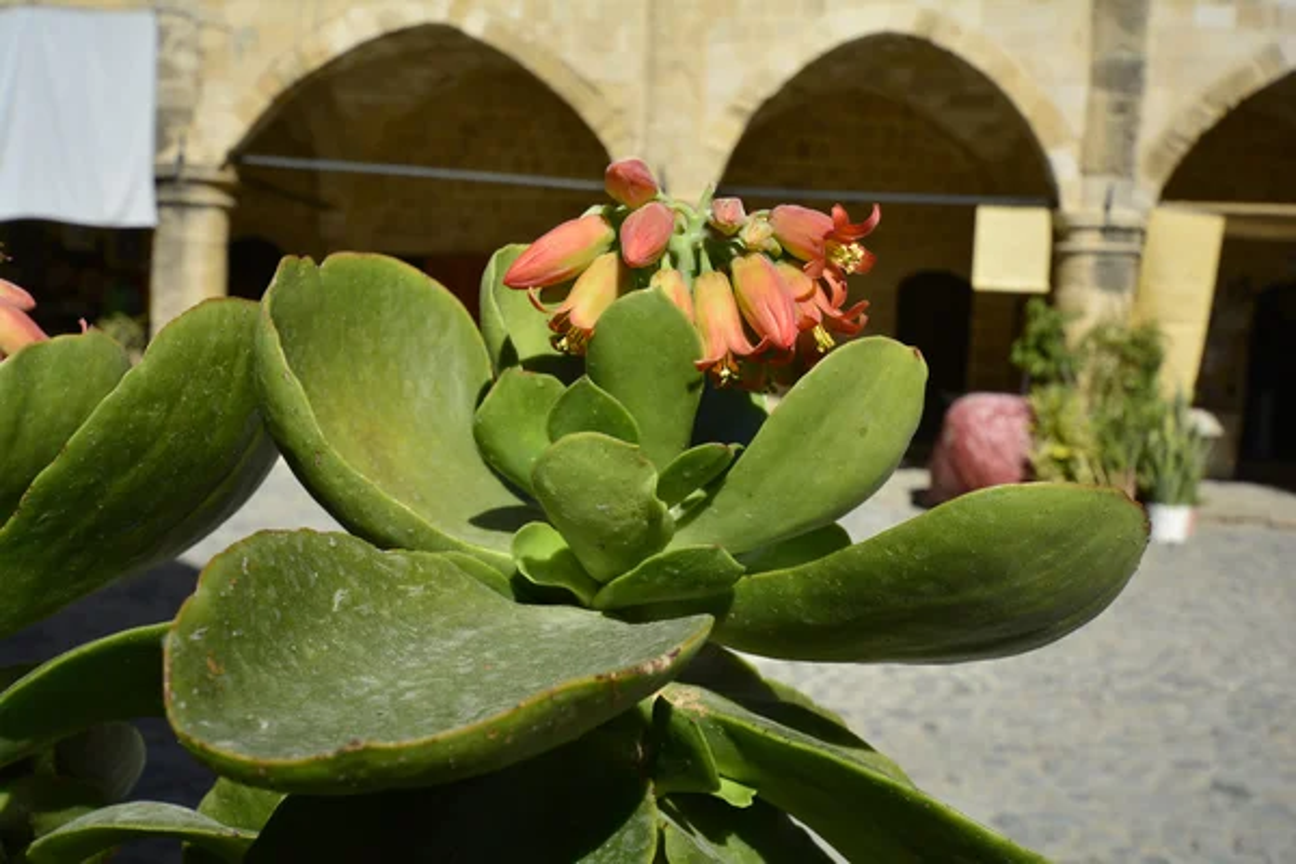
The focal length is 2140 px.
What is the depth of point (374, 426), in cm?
48.9
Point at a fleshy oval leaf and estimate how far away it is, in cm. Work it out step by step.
Position in the image: (392, 666)
Edges: (167, 662), (677, 670)
Span in pixels = sqrt((677 - 167)^2 + (670 - 662)^2) = 510 px
True span ≈ 11.2 cm
Distance = focal length * true span / span in pixels = 2140 * 11.2 / 510 = 47.0 cm
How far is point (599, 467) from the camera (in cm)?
47.9
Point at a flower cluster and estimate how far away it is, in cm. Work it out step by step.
Position in the image: (707, 273)
Edges: (525, 251), (867, 303)
Span in pixels = sqrt((867 - 525)^2 + (303 - 251)^2) = 346 px
True span ≈ 7.9 cm
Distance = focal length * true span / span in pixels = 2140 * 7.9 / 346 = 48.9 cm
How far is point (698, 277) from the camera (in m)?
0.49
